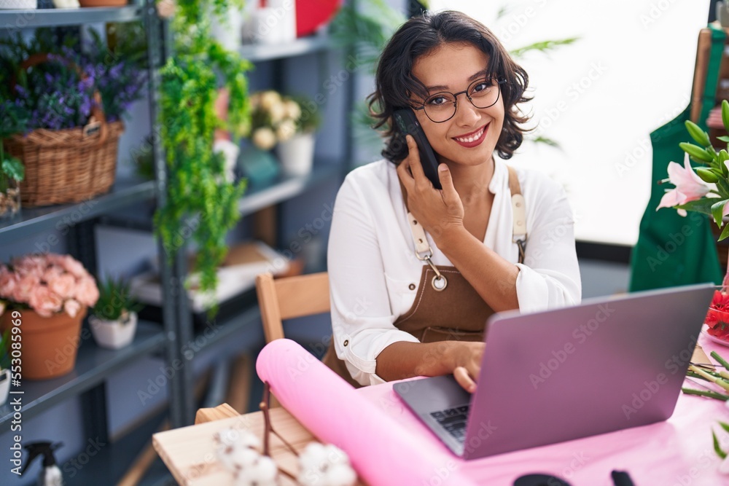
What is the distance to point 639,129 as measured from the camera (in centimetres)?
267

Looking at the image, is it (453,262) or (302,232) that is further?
(302,232)

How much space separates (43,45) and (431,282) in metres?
1.10

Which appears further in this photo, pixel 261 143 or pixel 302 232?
pixel 302 232

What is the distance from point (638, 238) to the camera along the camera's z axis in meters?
2.04

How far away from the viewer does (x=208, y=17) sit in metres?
2.06

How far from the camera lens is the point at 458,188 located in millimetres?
1478

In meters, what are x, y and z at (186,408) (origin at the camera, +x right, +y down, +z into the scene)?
(-0.56, 0.52, 2.22)

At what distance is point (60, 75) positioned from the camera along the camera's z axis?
165cm

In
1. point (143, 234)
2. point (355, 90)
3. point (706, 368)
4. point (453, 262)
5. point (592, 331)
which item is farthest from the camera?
point (355, 90)

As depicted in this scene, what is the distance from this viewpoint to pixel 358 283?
4.41 feet

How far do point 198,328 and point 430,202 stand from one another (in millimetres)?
1253

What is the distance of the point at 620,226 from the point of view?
2.82m

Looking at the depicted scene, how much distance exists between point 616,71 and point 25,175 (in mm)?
2041

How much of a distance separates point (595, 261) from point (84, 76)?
6.54 feet

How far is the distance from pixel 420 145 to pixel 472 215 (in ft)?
0.60

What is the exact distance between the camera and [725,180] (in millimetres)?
1159

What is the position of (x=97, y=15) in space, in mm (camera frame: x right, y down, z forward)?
(-642, -546, 1701)

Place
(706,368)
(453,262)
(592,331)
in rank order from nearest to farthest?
1. (592,331)
2. (706,368)
3. (453,262)

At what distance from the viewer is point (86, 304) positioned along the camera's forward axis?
181cm

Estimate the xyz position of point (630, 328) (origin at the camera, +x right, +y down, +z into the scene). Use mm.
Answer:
(311, 101, 830)

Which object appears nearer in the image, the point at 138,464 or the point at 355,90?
the point at 138,464

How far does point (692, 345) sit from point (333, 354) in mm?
740
